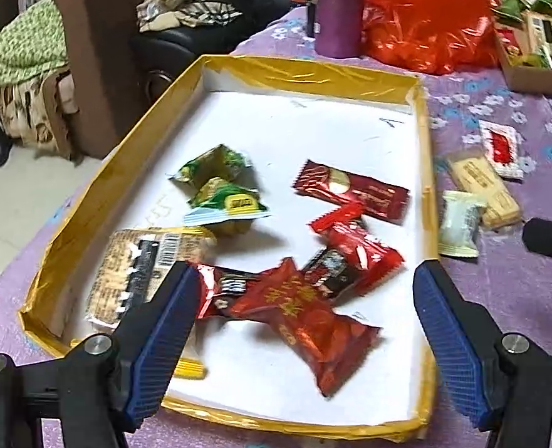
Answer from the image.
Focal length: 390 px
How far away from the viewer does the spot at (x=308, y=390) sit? 19.7 centimetres.
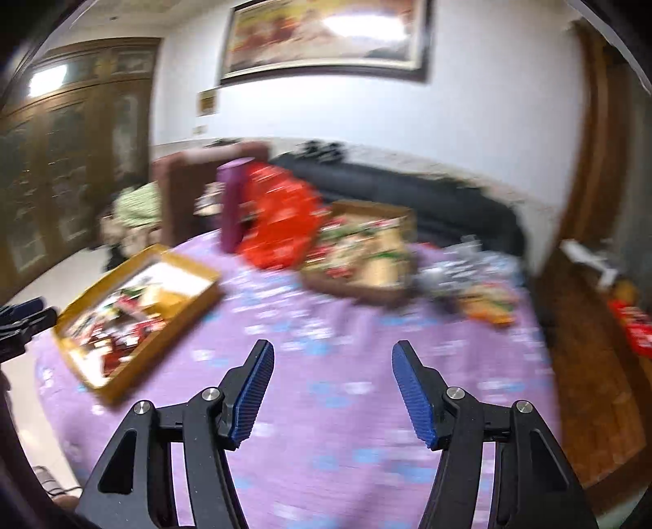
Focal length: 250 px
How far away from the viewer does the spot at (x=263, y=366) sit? 9.5 centimetres.
